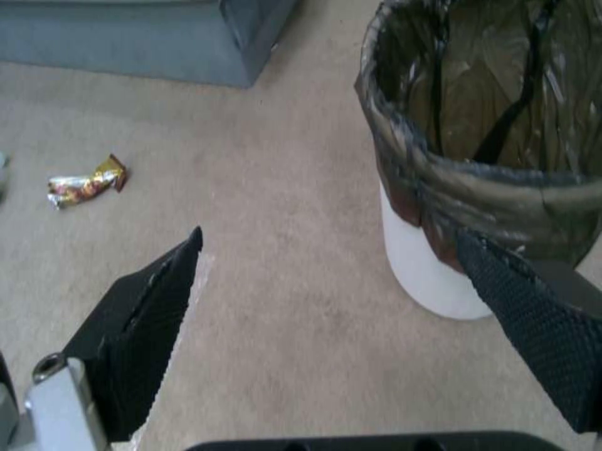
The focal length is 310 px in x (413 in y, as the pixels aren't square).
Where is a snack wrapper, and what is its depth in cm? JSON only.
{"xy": [86, 183], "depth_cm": 72.3}
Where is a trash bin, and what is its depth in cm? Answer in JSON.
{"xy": [426, 275], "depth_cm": 38.4}
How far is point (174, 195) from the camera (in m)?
0.672
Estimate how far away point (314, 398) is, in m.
0.434
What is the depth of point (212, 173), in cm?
68.5
